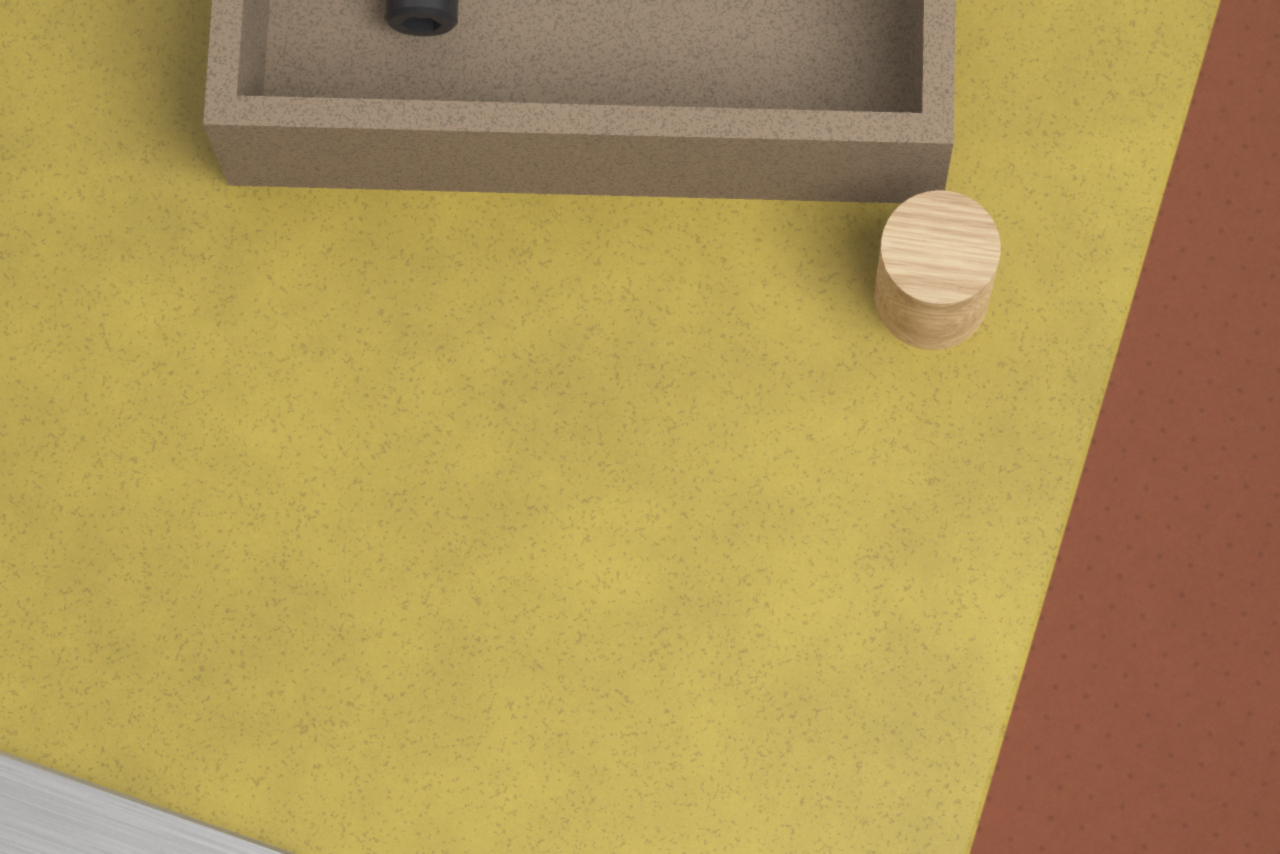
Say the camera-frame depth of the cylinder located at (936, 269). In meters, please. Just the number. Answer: 1.41
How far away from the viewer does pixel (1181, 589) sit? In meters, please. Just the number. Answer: 2.39
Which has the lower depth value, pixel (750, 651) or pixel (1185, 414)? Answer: pixel (750, 651)
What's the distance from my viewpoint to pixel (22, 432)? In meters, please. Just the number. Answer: 1.47
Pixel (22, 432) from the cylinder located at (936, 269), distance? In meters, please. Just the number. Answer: 0.38
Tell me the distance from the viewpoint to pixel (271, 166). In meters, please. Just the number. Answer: 1.47
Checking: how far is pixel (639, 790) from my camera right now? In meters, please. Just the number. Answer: 1.42
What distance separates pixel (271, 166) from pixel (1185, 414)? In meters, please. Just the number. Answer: 1.10
